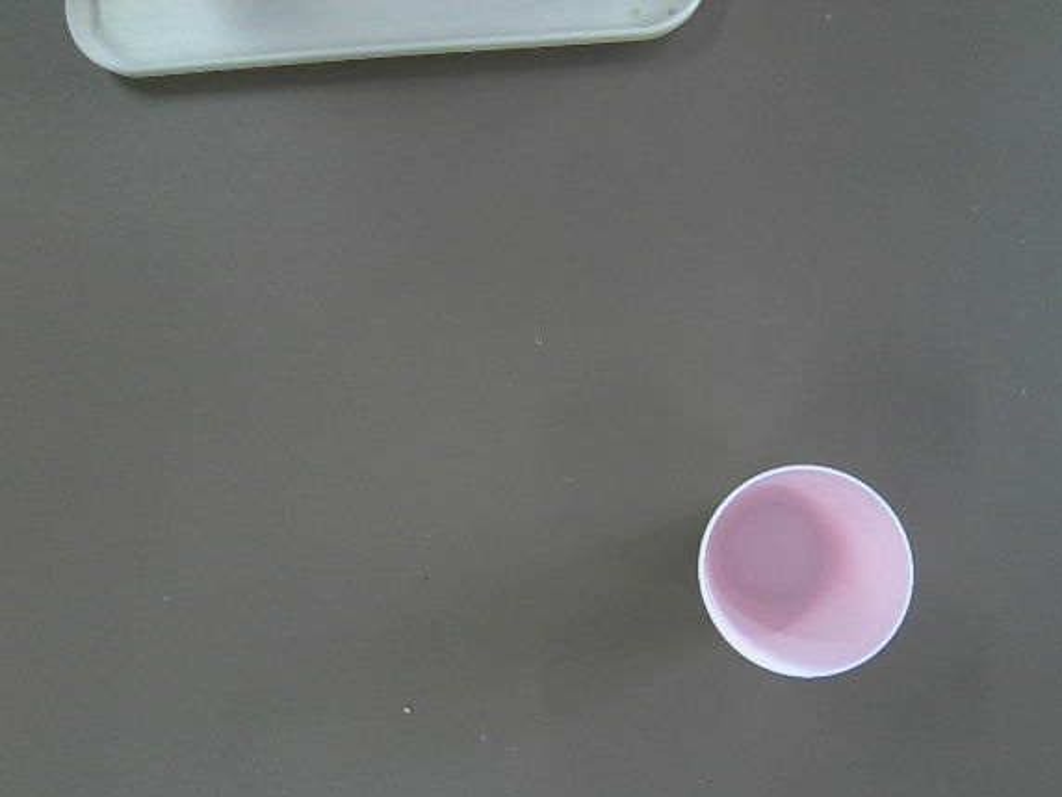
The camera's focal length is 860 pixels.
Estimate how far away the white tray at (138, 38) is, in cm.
40.5
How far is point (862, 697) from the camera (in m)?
0.389
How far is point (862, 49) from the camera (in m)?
0.399
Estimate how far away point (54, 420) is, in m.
0.408
